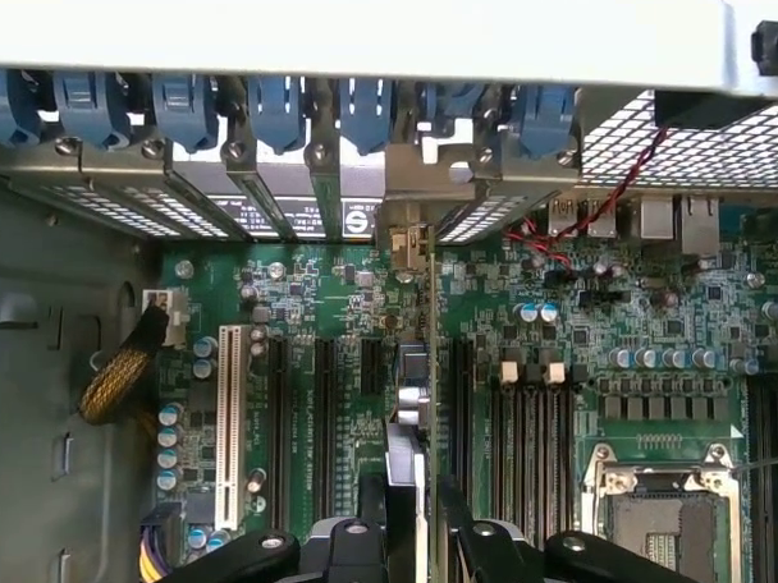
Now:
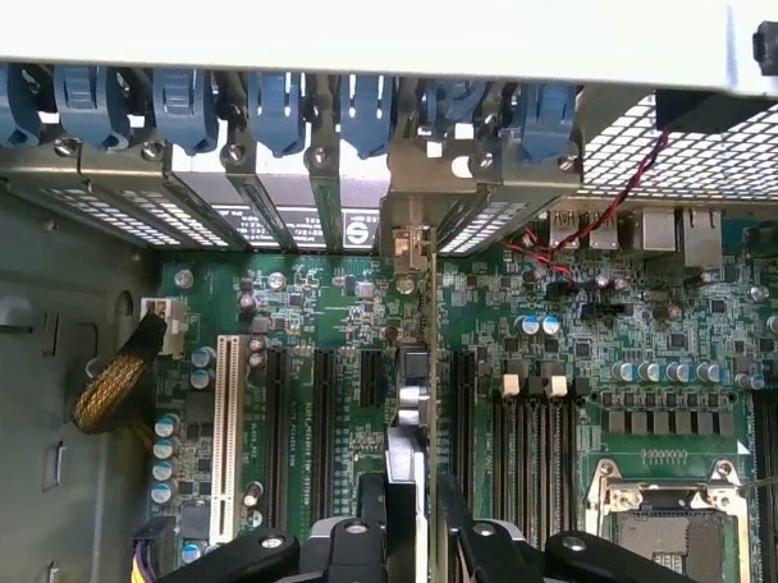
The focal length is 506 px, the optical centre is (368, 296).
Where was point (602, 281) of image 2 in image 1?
[599, 269]
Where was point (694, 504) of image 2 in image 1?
[687, 486]
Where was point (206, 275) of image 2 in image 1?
[207, 265]
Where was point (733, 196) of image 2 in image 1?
[731, 184]
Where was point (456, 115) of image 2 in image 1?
[455, 111]
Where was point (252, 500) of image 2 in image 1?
[256, 486]
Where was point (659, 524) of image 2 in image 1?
[653, 506]
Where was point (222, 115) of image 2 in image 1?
[221, 112]
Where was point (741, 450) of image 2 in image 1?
[734, 434]
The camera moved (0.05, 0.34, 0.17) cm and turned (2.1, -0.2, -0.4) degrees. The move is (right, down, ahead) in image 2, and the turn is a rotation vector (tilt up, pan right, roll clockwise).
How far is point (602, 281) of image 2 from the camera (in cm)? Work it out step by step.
Same point in image 1: (599, 269)
Lens distortion: small
Corrected for the turn = (599, 269) rotated by (-2.1, 0.2, 0.4) degrees = (601, 289)
Disparity in y = 289 − 281 = 8 px, too small to triangulate
Depth by eye ≈ 22.4 cm
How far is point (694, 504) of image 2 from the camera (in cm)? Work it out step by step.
Same point in image 1: (687, 486)
Lens distortion: small
Corrected for the turn = (687, 486) rotated by (-2.1, 0.2, 0.4) degrees = (693, 510)
Disparity in y = 510 − 504 = 6 px, too small to triangulate
Depth by eye ≈ 22.7 cm
